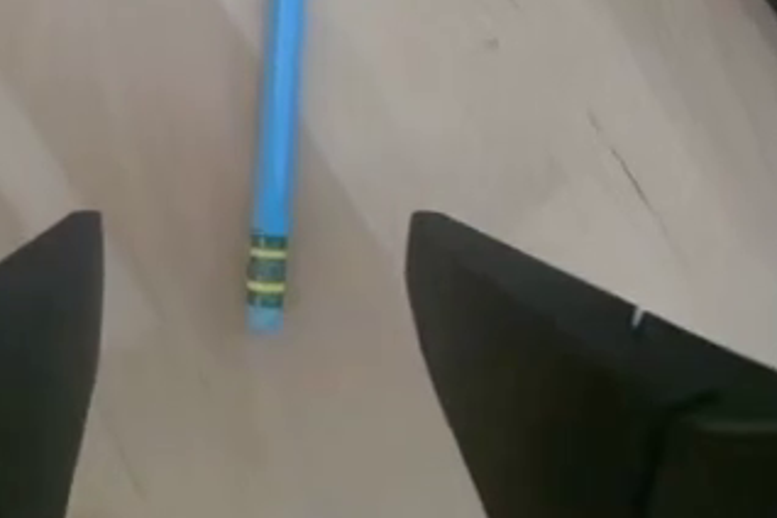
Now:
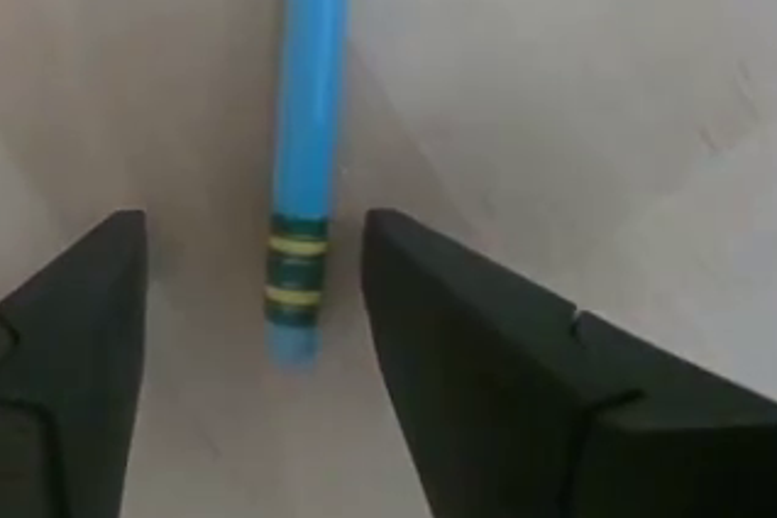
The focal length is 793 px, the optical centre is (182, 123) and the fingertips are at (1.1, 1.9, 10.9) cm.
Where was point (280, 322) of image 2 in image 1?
[256, 305]
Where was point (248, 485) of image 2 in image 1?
[229, 422]
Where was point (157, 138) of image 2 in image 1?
[175, 187]
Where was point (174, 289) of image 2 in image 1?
[185, 284]
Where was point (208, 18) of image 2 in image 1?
[210, 111]
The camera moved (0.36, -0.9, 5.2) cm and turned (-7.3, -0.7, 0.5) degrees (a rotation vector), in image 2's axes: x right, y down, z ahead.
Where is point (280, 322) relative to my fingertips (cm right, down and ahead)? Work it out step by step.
Match in image 1: (256, 305)
Lens distortion: small
Without the rotation = (256, 305) rotated by (7.3, 0.7, -0.5) degrees = (265, 201)
Disparity in y = 201 − 322 = -121 px
Pixels from centre = 201 − 123 = 78 px
Depth = (focal length × move down − pixels from centre × move ahead) ÷ disparity = (793 × (-0.9) − 78 × 5.2) ÷ (-121) = (-713.7 − 405.6) ÷ (-121) = -1119.3 ÷ (-121) = 9.3 cm
Right of the camera = (x − centre x) × depth ÷ focal length = (280 − 182) × 9.3 ÷ 793 = 1.1 cm
Down from the camera = (y − centre y) × depth ÷ focal length = (322 − 123) × 9.3 ÷ 793 = 2.3 cm
Offset = (right, down, depth) − fingertips = (1.1, 2.3, 9.3) − (1.1, 1.9, 10.9) = (0.0, 0.4, -1.6) cm
Between the fingers? yes
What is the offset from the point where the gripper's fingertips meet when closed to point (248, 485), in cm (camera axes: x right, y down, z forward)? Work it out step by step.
Match in image 1: (229, 422)
Lens distortion: small
Without the rotation = (229, 422) rotated by (7.3, 0.7, -0.5) degrees = (239, 311)
Disparity in y = 311 − 485 = -174 px
Pixels from centre = 311 − 123 = 188 px
Depth = (focal length × move down − pixels from centre × move ahead) ÷ disparity = (793 × (-0.9) − 188 × 5.2) ÷ (-174) = (-713.7 − 977.6) ÷ (-174) = -1691.3 ÷ (-174) = 9.7 cm
Right of the camera = (x − centre x) × depth ÷ focal length = (248 − 182) × 9.7 ÷ 793 = 0.8 cm
Down from the camera = (y − centre y) × depth ÷ focal length = (485 − 123) × 9.7 ÷ 793 = 4.4 cm
Offset = (right, down, depth) − fingertips = (0.8, 4.4, 9.7) − (1.1, 1.9, 10.9) = (-0.3, 2.5, -1.2) cm
Between the fingers? no
